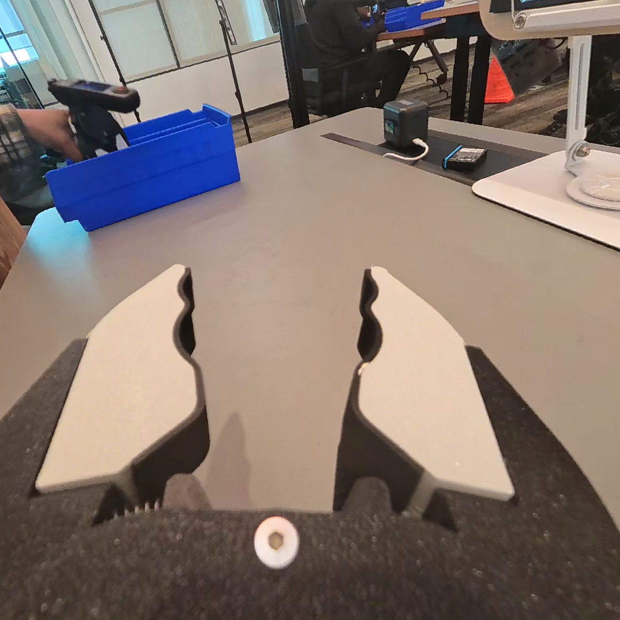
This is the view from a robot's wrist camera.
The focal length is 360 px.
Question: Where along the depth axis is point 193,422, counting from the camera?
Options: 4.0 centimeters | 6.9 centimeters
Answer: 6.9 centimeters

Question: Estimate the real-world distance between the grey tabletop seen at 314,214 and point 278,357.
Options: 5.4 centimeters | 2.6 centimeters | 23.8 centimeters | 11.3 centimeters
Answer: 23.8 centimeters

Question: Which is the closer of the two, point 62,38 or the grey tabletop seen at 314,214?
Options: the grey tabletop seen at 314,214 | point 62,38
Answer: the grey tabletop seen at 314,214

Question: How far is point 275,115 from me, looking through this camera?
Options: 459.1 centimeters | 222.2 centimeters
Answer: 459.1 centimeters

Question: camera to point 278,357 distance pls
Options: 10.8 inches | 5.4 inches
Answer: 10.8 inches

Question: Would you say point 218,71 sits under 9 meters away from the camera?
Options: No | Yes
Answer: Yes

